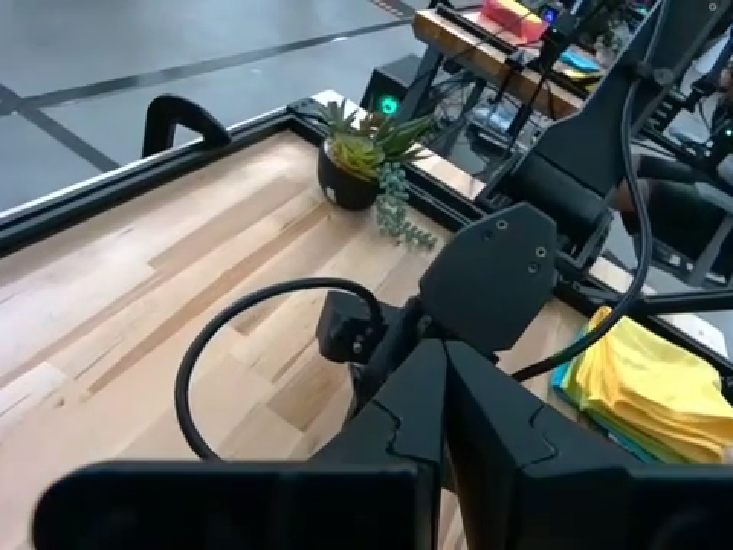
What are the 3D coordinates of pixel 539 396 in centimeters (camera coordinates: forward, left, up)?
(49.9, -18.0, -12.6)

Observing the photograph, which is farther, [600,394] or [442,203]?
[442,203]

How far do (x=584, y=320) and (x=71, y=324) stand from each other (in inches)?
22.06

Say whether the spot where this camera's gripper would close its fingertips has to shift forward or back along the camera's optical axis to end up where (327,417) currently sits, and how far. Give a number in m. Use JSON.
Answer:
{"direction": "forward", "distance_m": 0.294}

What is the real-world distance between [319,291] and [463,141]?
225.5 centimetres

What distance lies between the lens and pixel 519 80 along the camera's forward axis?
1.47m

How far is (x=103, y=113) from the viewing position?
204.2cm

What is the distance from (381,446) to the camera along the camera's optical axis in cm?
6.1

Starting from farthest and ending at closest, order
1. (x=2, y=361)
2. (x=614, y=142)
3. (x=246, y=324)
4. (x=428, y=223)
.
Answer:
(x=428, y=223) > (x=246, y=324) > (x=2, y=361) > (x=614, y=142)

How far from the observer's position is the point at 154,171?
52.2 cm

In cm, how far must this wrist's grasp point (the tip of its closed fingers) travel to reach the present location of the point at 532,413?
3.9

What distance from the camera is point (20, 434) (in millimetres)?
323

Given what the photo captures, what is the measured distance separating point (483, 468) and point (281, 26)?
12.275 feet

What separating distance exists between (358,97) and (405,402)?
3.11 m

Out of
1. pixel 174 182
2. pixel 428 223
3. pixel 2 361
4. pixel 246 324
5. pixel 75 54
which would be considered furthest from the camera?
pixel 75 54

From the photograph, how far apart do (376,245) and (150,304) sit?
0.26 metres

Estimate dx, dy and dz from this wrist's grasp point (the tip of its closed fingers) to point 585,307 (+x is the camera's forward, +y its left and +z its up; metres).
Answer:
(0.521, -0.270, -0.023)

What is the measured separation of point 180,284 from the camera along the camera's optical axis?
0.45 metres

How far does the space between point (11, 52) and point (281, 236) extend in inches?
88.67

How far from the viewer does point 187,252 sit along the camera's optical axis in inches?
18.72

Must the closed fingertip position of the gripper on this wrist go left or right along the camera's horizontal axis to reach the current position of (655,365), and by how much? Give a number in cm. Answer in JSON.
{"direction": "right", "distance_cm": 29.4}

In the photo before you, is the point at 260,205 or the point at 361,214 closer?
the point at 260,205

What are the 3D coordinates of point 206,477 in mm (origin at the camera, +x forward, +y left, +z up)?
(35, 11, -14)

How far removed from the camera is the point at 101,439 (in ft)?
1.10

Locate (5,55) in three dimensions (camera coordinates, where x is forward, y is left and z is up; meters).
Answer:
(2.090, 1.438, 0.876)

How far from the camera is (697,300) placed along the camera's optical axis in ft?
1.85
